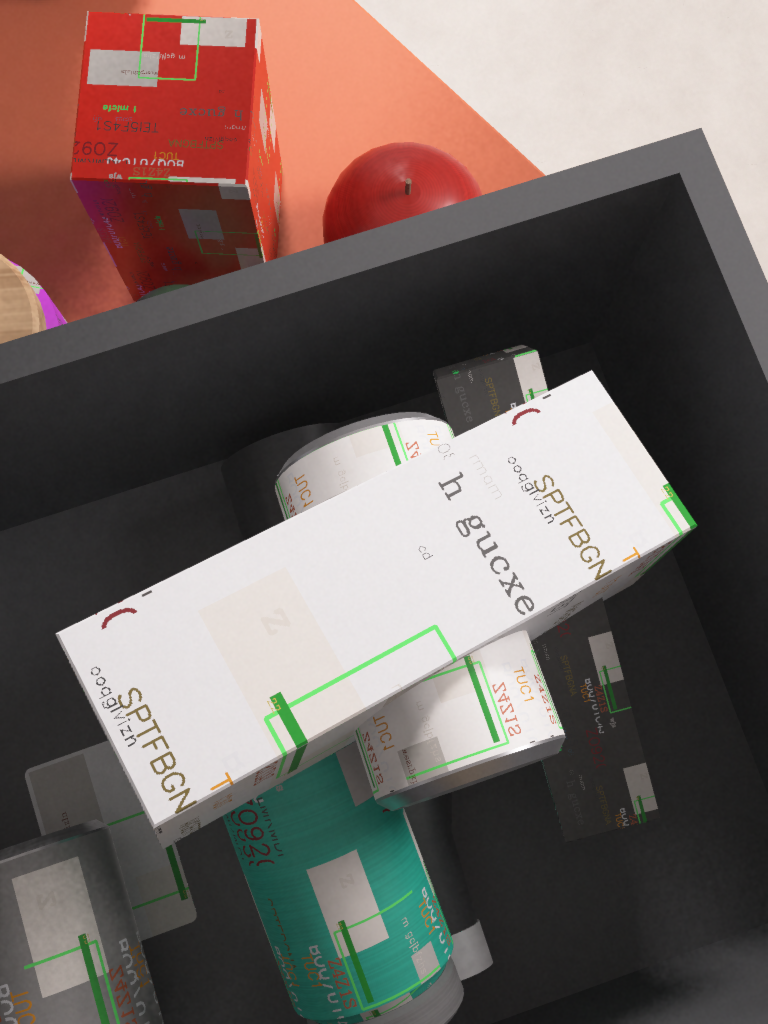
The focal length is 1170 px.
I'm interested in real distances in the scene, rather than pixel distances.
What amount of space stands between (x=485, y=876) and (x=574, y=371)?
0.236 meters

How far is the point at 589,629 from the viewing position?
1.414 ft

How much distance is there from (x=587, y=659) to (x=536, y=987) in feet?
0.542

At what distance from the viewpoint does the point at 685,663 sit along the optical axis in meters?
0.531

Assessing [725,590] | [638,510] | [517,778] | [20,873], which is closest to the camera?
[638,510]

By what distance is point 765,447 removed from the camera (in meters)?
0.402

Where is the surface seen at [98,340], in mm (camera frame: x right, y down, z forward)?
(-94, -56, 385)

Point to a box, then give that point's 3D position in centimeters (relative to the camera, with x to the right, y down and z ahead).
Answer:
(177,146), at (-7.9, -14.1, 45.0)

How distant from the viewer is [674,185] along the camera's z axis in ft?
1.334

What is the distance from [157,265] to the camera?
52.4 cm

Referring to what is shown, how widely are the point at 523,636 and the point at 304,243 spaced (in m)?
0.271

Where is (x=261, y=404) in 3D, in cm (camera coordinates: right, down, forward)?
(-5.1, -4.5, 48.9)

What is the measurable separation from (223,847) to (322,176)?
0.324m

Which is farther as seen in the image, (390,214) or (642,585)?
(642,585)

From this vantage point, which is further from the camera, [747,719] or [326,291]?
[747,719]

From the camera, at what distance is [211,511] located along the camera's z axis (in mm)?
544

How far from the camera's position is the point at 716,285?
1.309 feet

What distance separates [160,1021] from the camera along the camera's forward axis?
0.466m
